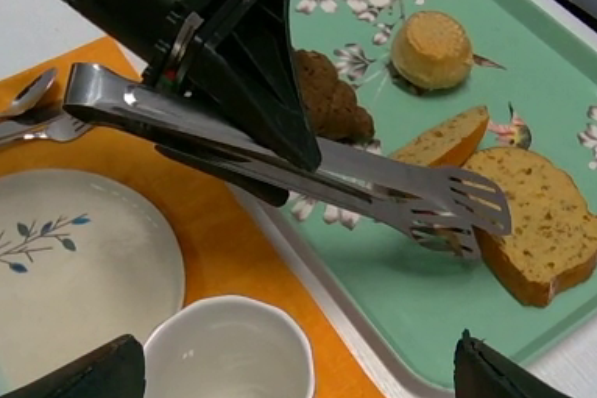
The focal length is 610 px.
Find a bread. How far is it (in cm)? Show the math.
Pixel: (558, 242)
Edges: (470, 159), (583, 282)
Apparent span = sqrt((583 - 470)^2 + (282 - 159)^2) = 167 px
Physical span ≈ 11.8 cm
Depth = focal length * physical span / apparent span = 610 * 11.8 / 167 = 43.1 cm
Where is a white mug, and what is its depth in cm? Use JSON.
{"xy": [228, 364], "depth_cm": 34.0}
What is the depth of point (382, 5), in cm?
56.7
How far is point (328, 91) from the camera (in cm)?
45.6
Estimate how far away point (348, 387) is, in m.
0.386
